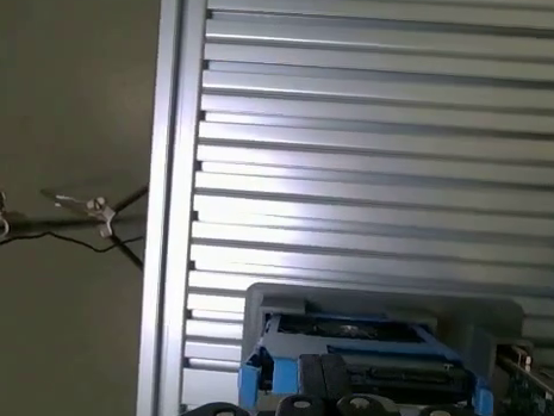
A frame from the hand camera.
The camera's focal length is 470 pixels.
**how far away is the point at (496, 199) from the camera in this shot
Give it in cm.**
36.7

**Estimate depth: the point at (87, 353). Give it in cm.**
125.0

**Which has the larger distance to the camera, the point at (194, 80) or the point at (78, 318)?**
point at (78, 318)

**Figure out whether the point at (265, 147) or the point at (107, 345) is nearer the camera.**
point at (265, 147)

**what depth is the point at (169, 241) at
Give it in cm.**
38.3

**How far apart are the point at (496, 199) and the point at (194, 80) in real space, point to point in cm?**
25.7

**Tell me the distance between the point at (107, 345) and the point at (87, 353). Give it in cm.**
6.3

